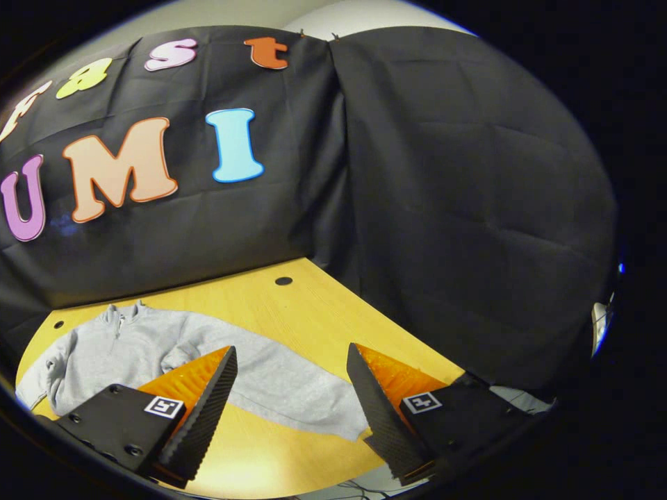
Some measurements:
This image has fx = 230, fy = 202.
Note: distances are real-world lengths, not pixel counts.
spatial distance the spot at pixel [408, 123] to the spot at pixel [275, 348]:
848 mm
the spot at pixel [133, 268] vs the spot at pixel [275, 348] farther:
The spot at pixel [133, 268]
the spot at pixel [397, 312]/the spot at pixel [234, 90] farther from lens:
The spot at pixel [397, 312]
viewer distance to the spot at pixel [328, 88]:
729 mm
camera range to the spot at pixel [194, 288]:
608 mm
